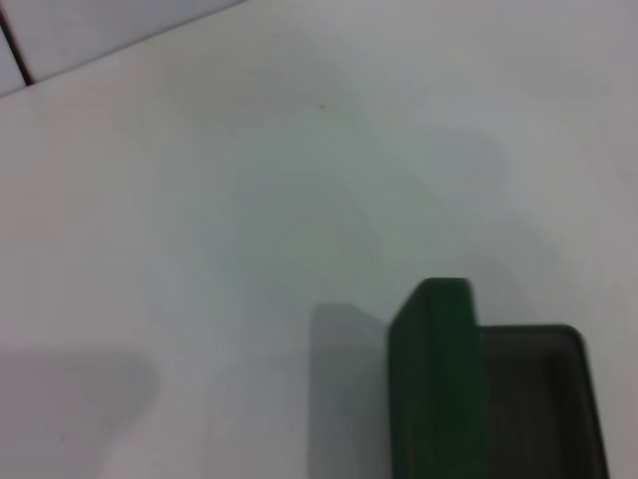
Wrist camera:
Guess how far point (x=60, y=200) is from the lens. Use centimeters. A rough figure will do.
27
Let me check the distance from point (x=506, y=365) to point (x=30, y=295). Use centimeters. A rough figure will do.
21
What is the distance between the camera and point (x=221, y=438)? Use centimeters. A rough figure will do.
24
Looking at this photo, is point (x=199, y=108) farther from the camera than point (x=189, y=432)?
Yes.
